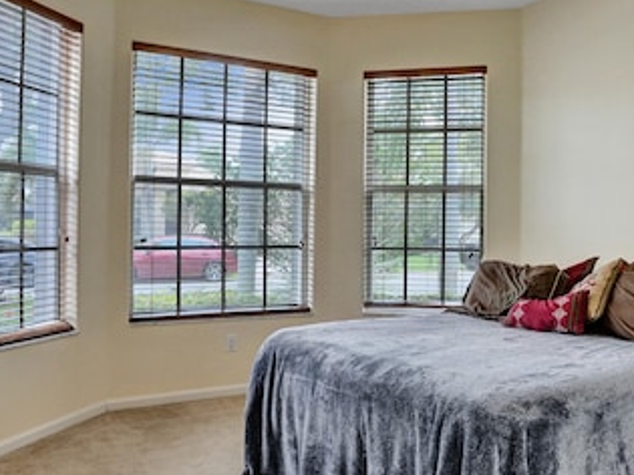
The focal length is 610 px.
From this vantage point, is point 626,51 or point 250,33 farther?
point 250,33

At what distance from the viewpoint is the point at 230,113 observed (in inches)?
172

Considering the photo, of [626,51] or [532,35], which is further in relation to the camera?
[532,35]

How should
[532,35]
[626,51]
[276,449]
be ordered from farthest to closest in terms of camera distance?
1. [532,35]
2. [626,51]
3. [276,449]

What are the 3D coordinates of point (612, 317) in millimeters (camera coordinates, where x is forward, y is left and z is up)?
(2800, -1416, -378)

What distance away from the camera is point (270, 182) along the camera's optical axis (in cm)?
450

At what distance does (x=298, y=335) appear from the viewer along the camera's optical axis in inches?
111

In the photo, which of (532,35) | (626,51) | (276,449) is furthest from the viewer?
(532,35)

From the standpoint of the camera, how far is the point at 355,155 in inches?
180

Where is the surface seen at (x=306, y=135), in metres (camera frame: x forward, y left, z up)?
(4.61, 0.06, 0.77)

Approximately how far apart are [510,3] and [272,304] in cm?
277

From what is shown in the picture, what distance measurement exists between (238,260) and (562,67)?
103 inches

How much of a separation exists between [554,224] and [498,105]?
0.97m

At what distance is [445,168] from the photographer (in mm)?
4471

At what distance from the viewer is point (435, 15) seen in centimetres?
441

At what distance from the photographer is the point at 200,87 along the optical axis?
428 centimetres

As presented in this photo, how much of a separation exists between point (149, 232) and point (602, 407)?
309cm

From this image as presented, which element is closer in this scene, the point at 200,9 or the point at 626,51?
the point at 626,51

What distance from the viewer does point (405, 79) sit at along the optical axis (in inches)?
177

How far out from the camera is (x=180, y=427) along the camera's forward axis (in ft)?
12.2

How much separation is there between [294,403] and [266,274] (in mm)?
1933

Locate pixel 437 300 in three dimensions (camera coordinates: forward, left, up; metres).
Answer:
(4.48, -0.91, -0.47)

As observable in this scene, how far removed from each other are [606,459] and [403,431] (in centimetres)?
67
